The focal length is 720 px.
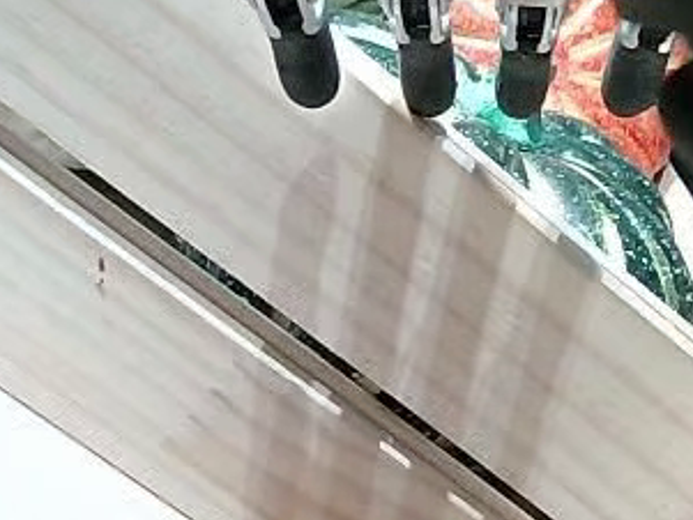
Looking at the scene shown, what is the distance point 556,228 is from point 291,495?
0.150 m

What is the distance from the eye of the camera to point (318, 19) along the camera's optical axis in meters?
0.149

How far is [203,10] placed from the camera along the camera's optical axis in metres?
0.188

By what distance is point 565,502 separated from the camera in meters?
0.210

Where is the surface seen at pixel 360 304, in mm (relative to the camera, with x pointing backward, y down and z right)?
(-216, 13, 4)

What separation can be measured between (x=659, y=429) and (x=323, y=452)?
118 millimetres

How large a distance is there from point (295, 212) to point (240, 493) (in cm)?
12.5

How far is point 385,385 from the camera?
0.739 feet

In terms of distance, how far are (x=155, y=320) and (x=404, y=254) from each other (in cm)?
9.7

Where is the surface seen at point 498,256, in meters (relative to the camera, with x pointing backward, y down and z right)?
(-0.191, -0.001, 0.041)

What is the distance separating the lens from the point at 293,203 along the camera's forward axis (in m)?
0.209

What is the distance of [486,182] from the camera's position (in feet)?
0.622

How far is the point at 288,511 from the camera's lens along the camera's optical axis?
0.899 ft

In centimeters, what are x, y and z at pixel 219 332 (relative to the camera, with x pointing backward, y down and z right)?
(-24.7, 2.4, -4.0)

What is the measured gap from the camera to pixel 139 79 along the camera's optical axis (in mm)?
208

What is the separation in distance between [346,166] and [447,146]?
29 mm

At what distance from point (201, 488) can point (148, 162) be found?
132 millimetres

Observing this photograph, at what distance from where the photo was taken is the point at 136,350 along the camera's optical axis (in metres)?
0.265
